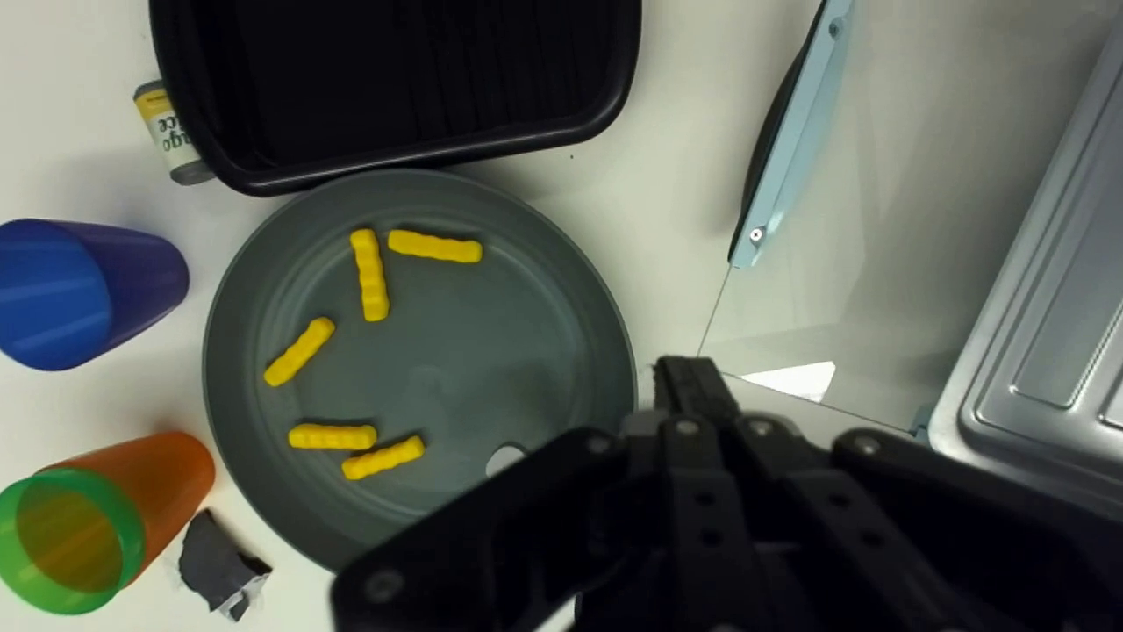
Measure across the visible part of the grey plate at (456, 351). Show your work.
Real span ≈ 24.5 cm
Opposite edges: (214, 437), (580, 250)
Span in pixels = √((580 - 214)² + (437 - 250)²) = 411 px
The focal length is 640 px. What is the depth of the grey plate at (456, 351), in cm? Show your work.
Distance from the camera = focal length · real span / span in pixels = 640 · 24.5 / 411 = 38.2 cm
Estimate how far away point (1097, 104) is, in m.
0.24
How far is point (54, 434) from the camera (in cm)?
43.3
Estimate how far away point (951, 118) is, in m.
0.34
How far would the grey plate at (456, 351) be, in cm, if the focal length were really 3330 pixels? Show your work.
Distance from the camera = focal length · real span / span in pixels = 3330 · 24.5 / 411 = 198.5 cm
